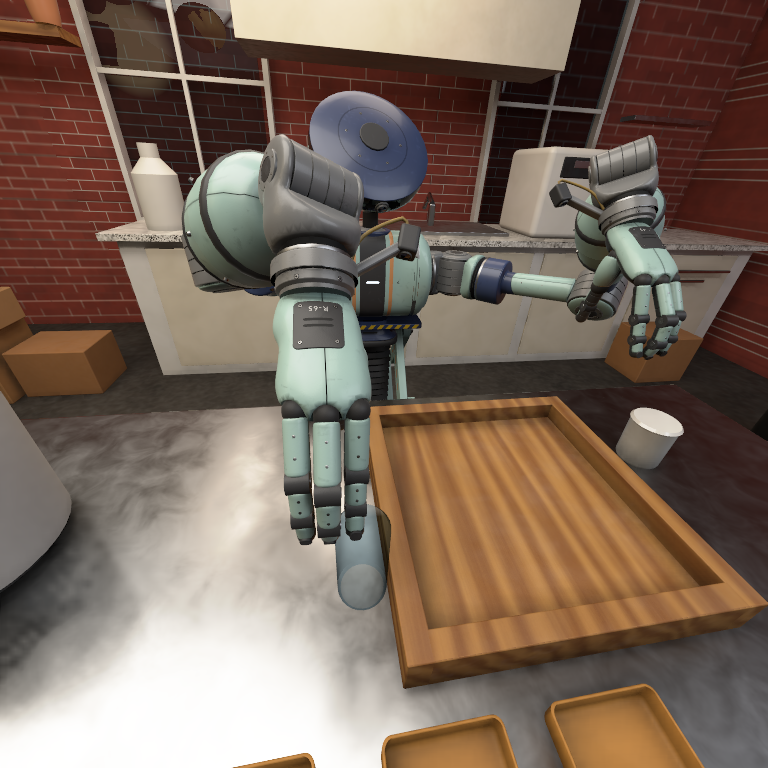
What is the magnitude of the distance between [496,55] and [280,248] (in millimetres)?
2761

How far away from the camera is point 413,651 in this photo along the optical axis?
1.144 feet

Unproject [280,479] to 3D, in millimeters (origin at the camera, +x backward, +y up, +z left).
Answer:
(-609, -171, 185)

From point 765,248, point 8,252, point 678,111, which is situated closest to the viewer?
point 765,248

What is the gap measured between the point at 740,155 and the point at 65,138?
5.566 meters

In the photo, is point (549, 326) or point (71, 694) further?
point (549, 326)

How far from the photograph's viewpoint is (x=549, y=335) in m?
2.862

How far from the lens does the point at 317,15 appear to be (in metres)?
1.882

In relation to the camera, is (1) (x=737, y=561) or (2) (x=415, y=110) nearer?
(1) (x=737, y=561)

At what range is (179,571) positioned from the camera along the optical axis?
46.5cm

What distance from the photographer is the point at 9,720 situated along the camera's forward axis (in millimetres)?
337

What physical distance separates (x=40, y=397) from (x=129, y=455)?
240.6cm

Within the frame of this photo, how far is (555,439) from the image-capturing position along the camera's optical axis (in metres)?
0.695

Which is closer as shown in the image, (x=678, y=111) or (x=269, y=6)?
(x=269, y=6)

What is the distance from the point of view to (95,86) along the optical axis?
2.367 meters

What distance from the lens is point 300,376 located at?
214mm

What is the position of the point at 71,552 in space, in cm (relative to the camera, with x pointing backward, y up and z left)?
(-48.2, -23.8, 44.2)

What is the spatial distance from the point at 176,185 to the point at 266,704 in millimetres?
2561

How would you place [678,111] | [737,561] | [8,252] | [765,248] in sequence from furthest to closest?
1. [678,111]
2. [8,252]
3. [765,248]
4. [737,561]

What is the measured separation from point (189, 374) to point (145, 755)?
2.603 metres

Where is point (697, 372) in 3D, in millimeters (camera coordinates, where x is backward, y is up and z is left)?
(-2939, 99, -2706)

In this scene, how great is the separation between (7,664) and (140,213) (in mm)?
3368

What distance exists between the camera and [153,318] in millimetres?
2316
